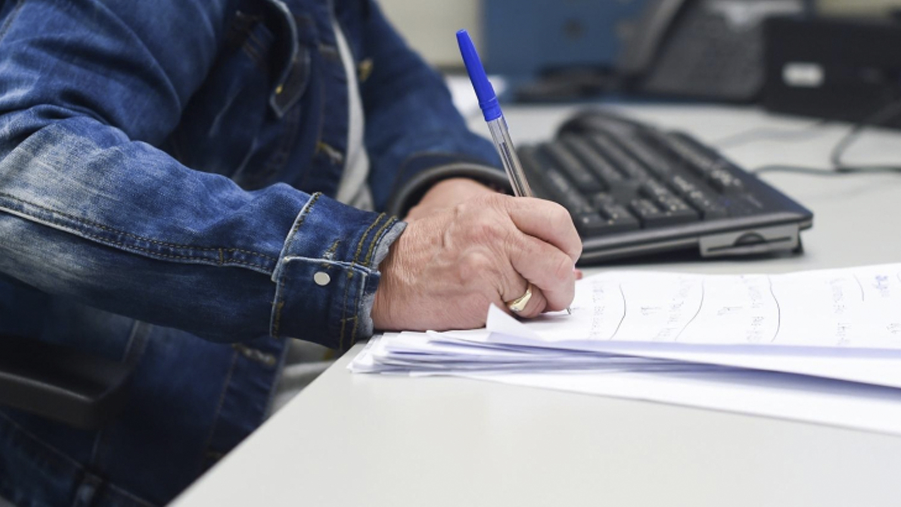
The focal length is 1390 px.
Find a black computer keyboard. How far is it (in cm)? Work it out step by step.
Position in the image: (657, 192)
Edge pixels: (519, 154), (808, 227)
Size in the image = √((808 - 519)² + (227 - 154)²) = 298 px
True size ≈ 17.9 cm
Depth = focal length · true size / size in the image = 1390 · 17.9 / 298 = 83.5 cm
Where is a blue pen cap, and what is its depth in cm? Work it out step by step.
Position in the image: (478, 78)
Edge pixels: (461, 30), (495, 119)
Size in the image = √((495 - 461)² + (119 - 30)²) = 95 px
True size ≈ 4.8 cm
Depth = focal length · true size / size in the image = 1390 · 4.8 / 95 = 70.2 cm
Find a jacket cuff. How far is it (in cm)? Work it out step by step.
Position in the image: (331, 272)
Edge pixels: (305, 339), (354, 209)
Size in the image = √((354 - 305)² + (339 - 209)²) = 139 px
True size ≈ 6.6 cm
Depth = focal length · true size / size in the image = 1390 · 6.6 / 139 = 66.0 cm
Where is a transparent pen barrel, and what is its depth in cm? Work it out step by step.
Position in the image: (509, 157)
Edge pixels: (495, 119), (524, 195)
Size in the image = √((524 - 495)² + (195 - 119)²) = 81 px
True size ≈ 4.1 cm
Depth = focal length · true size / size in the image = 1390 · 4.1 / 81 = 70.4 cm
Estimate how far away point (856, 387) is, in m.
0.610
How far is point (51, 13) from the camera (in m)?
0.699
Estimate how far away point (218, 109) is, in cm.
80.8
